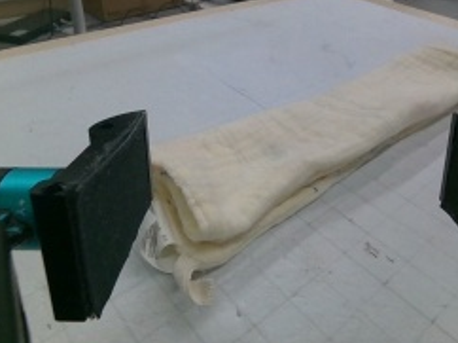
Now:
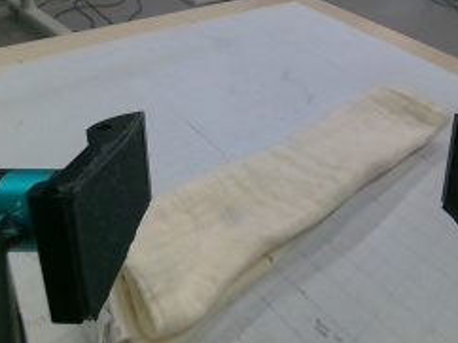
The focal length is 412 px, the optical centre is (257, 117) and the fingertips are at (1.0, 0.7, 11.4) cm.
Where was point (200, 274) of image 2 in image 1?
[243, 194]
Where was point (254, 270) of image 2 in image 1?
[298, 197]
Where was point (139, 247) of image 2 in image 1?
[183, 164]
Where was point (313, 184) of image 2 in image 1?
[356, 121]
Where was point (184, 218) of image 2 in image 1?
[227, 151]
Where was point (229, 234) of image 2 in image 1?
[272, 164]
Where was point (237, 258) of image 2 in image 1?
[280, 179]
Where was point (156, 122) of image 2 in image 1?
[199, 86]
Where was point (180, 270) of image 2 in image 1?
[224, 190]
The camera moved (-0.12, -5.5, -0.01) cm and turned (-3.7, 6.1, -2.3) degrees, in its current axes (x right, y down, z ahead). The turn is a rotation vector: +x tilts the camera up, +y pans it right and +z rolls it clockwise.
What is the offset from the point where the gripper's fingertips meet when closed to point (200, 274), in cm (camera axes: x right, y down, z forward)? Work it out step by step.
In image 1: (243, 194)
Lens distortion: small
Without the rotation = (243, 194) rotated by (3.7, -6.1, 2.3) degrees = (197, 166)
Disparity in y = 166 - 274 = -108 px
Pixels from centre = 166 - 117 = 49 px
Depth = (focal length × move down - pixels from centre × move ahead) / disparity = (412 × (-5.5) - 49 × (-0.01)) / (-108) = (-2266 - (-0.49)) / (-108) = -2265.51 / (-108) = 21.0 cm
Right of the camera = (x - centre x) × depth / focal length = (200 - 257) × 21.0 / 412 = -2.9 cm
Down from the camera = (y - centre y) × depth / focal length = (274 - 117) × 21.0 / 412 = 8.0 cm
From the fingertips = (right, down, depth) - fingertips = (-2.9, 8.0, 21.0) - (1.0, 0.7, 11.4) = (-3.9, 7.3, 9.6) cm
If I closed now, would that point be between the fingertips? no
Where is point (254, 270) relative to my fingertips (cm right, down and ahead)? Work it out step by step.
In image 1: (298, 197)
Lens distortion: small
Without the rotation = (298, 197) rotated by (3.7, -6.1, 2.3) degrees = (251, 170)
Disparity in y = 170 - 270 = -100 px
Pixels from centre = 170 - 117 = 53 px
Depth = (focal length × move down - pixels from centre × move ahead) / disparity = (412 × (-5.5) - 53 × (-0.01)) / (-100) = (-2266 - (-0.53)) / (-100) = -2265.47 / (-100) = 22.7 cm
Right of the camera = (x - centre x) × depth / focal length = (254 - 257) × 22.7 / 412 = -0.2 cm
Down from the camera = (y - centre y) × depth / focal length = (270 - 117) × 22.7 / 412 = 8.4 cm
From the fingertips = (right, down, depth) - fingertips = (-0.2, 8.4, 22.7) - (1.0, 0.7, 11.4) = (-1.2, 7.7, 11.3) cm
If I closed now, would that point be between the fingertips? no
